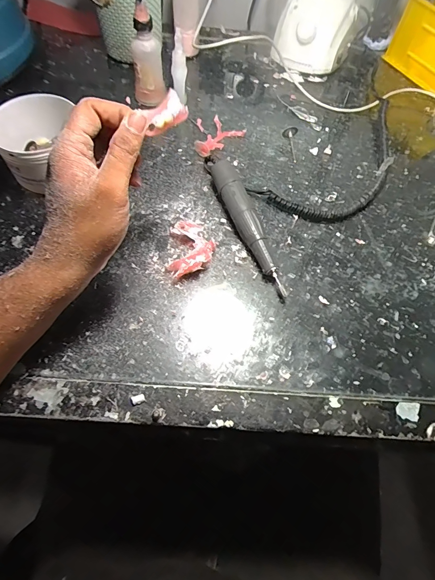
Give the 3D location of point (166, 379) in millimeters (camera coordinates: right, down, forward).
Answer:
(-45, 79, 300)

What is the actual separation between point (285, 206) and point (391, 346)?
0.613 ft

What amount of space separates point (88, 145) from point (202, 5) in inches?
14.65

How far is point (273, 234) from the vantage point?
0.38 metres

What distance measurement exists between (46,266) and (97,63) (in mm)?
413

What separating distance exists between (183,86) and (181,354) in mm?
357

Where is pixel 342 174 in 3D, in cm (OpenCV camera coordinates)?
(15.8, -14.7, 43.0)

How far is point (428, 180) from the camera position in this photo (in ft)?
1.43

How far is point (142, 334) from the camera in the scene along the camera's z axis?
0.32m

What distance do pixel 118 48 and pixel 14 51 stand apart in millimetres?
144

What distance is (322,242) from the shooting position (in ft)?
1.25

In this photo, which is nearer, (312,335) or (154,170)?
(312,335)

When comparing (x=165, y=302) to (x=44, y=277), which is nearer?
(x=44, y=277)

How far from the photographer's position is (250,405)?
0.967ft

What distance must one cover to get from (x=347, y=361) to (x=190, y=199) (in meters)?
0.24

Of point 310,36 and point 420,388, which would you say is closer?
point 420,388

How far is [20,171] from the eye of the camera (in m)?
0.36

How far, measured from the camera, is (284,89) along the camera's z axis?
0.51 metres

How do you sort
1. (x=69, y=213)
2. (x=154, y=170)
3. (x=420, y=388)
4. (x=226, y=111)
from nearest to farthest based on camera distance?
(x=69, y=213), (x=420, y=388), (x=154, y=170), (x=226, y=111)

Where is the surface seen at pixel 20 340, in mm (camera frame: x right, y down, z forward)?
(-150, 38, 258)

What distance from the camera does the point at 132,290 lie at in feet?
1.11

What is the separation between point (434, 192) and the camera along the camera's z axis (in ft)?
1.40

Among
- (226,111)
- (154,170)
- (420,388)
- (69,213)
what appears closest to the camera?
(69,213)
